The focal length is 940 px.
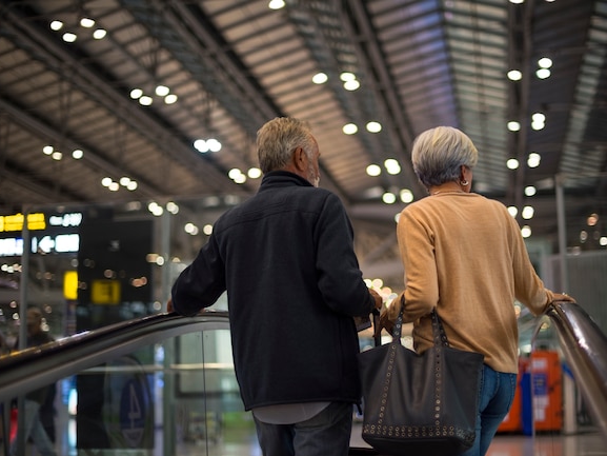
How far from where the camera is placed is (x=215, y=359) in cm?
522

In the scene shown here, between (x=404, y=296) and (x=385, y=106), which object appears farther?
(x=385, y=106)

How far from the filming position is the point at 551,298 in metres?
3.06

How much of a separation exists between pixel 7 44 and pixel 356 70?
6.81 m

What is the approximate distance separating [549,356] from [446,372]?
2714 millimetres

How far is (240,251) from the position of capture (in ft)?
8.55

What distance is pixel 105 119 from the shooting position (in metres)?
21.7

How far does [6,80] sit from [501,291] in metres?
17.6

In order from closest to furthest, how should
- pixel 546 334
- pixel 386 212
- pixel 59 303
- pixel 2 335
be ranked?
1. pixel 546 334
2. pixel 2 335
3. pixel 59 303
4. pixel 386 212

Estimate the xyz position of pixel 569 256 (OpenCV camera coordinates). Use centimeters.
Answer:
(269, 29, 952)

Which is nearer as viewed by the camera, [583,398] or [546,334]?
[583,398]

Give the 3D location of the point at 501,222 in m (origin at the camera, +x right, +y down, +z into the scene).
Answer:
(0.56, -0.01, 2.67)

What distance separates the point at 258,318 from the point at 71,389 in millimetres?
1589

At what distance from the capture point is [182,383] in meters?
7.23

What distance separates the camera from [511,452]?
29.7ft

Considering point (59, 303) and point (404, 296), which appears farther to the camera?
point (59, 303)

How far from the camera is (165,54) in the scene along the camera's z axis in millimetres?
18373

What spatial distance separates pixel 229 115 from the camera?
73.4ft

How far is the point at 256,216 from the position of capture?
2.61 m

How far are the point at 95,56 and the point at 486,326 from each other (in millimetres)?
16531

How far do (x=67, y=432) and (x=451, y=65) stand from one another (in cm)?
1809

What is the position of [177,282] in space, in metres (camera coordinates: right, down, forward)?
(-0.38, 0.16, 2.83)

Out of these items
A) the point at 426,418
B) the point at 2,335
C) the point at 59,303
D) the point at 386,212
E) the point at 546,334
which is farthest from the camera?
the point at 386,212
